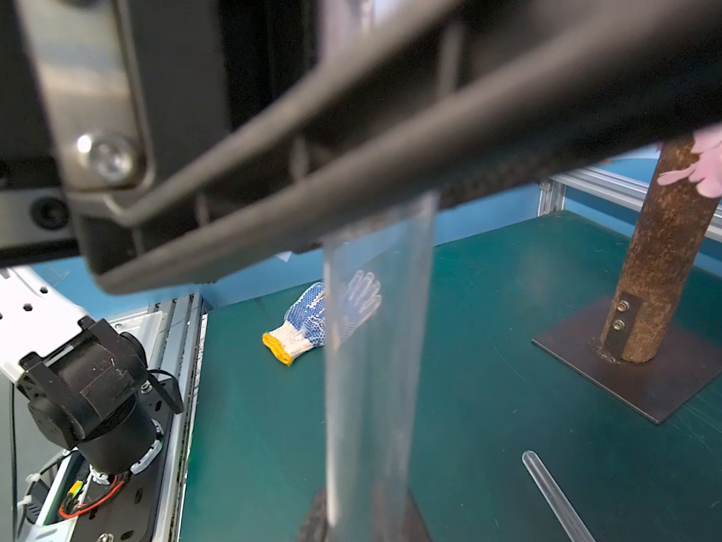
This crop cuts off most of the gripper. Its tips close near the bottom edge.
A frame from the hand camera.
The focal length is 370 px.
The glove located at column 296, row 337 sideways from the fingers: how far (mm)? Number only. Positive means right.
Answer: -85
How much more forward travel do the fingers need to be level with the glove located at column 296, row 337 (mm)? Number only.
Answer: 383
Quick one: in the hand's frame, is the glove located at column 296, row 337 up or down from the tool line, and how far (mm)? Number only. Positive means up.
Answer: -183
